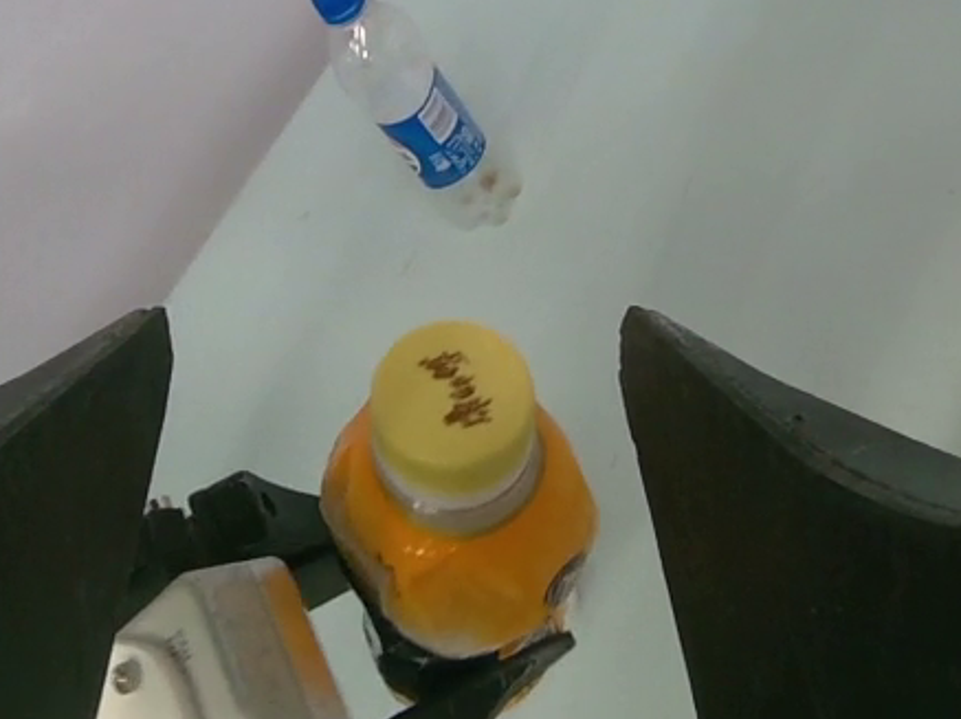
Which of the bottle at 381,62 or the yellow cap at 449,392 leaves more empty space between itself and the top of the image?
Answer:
The yellow cap.
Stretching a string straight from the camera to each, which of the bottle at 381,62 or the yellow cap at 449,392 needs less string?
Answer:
The yellow cap.
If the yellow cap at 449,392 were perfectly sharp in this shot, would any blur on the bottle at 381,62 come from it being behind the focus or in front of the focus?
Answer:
Behind the focus.
